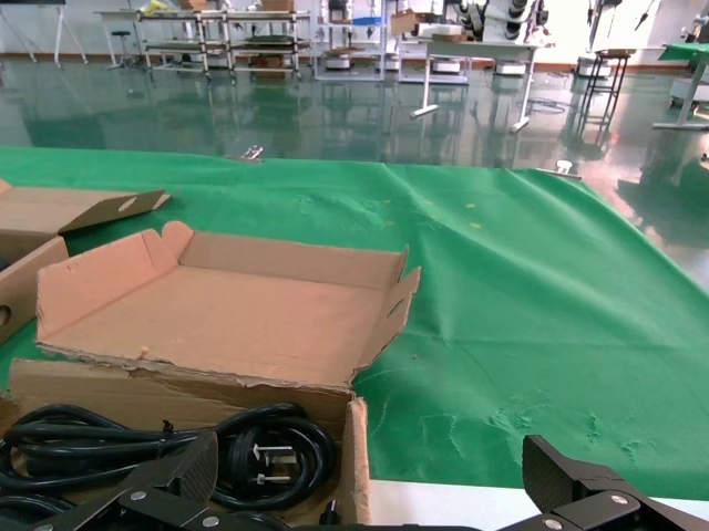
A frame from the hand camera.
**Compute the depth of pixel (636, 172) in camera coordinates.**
I'd say 2581 mm.

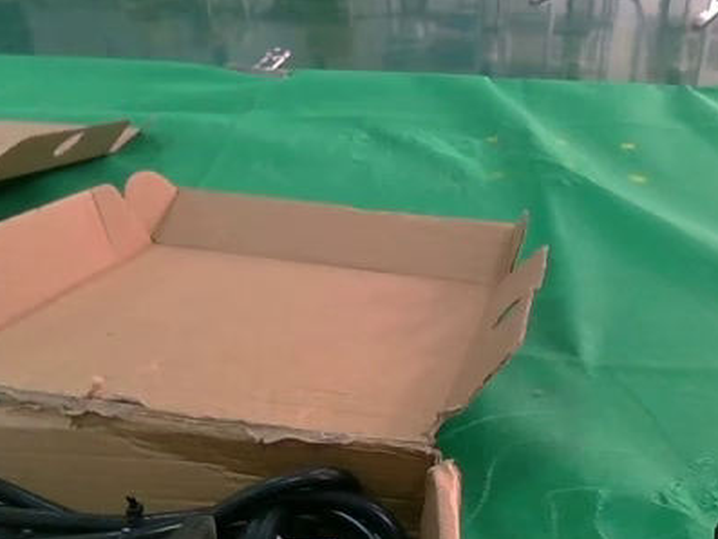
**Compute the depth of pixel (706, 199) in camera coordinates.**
I'd say 475 mm.

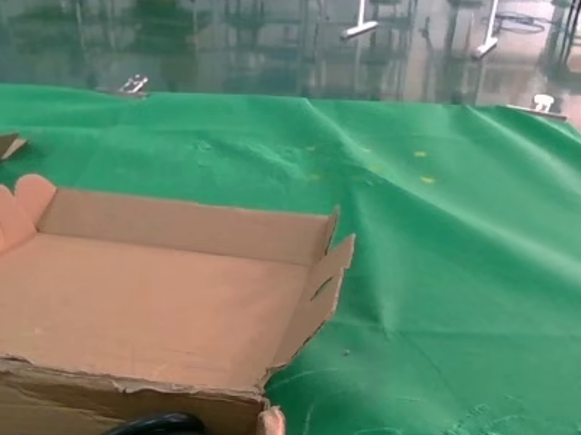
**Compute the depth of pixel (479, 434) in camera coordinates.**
I'd say 292 mm.

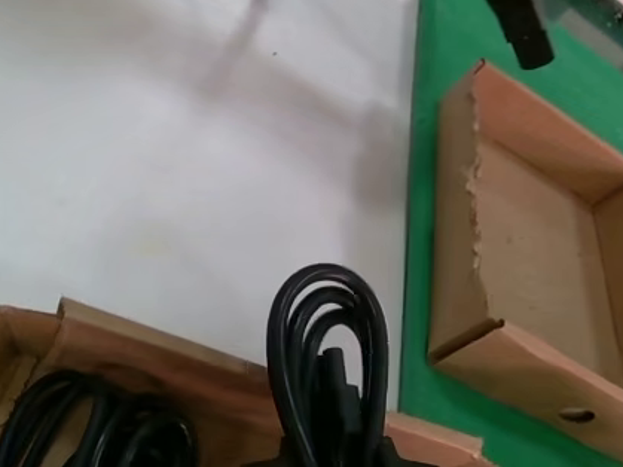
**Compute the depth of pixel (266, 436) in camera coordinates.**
I'd say 250 mm.

